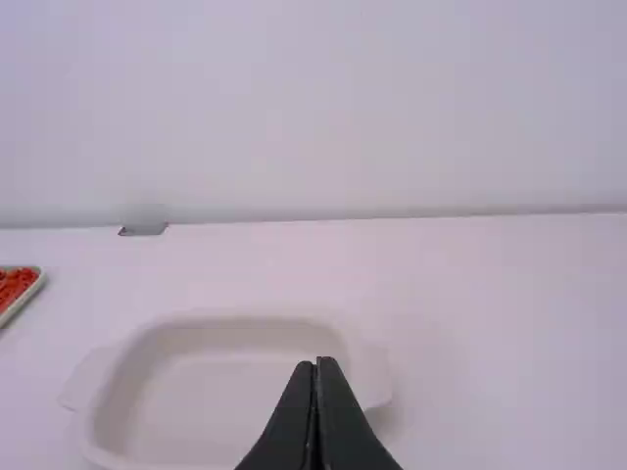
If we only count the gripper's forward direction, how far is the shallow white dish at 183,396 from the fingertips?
15.8 cm.

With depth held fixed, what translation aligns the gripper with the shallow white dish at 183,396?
Left by 11.0 cm, down by 18.2 cm.

